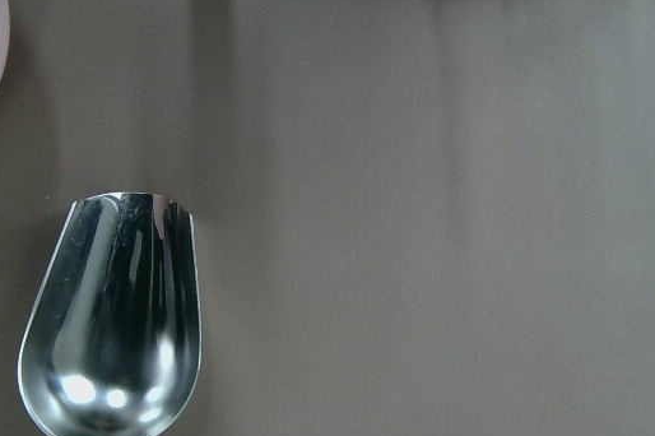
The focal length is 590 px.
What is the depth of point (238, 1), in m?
0.367
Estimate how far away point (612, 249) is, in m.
0.366
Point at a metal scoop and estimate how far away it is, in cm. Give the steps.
Pixel: (111, 343)
Opposite edges: (21, 348), (185, 403)
Apparent size = √((185 - 21)² + (403 - 348)²) = 173 px
Physical size ≈ 9.4 cm
Distance = focal length × physical size / apparent size = 590 × 9.4 / 173 = 32.1 cm
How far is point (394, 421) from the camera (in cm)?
36.2
